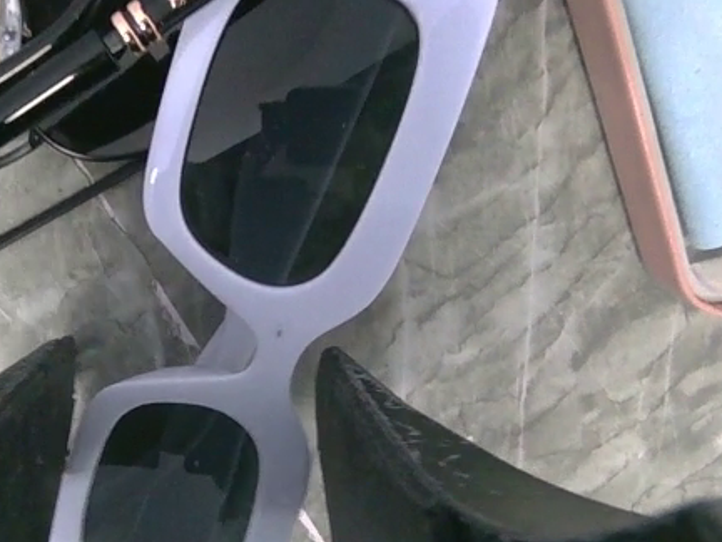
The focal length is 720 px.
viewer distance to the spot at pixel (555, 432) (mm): 182
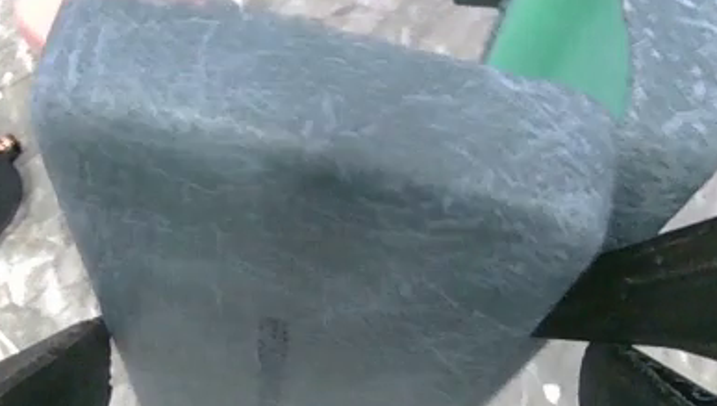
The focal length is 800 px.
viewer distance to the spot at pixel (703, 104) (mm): 93
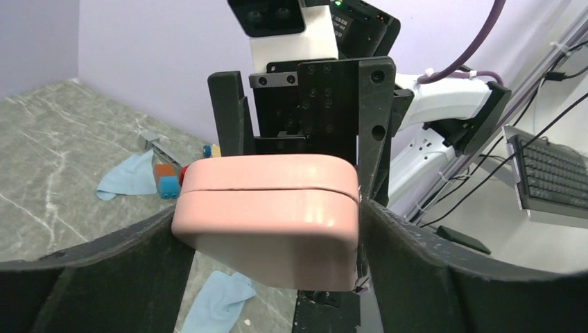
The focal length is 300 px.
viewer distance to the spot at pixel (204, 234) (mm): 104
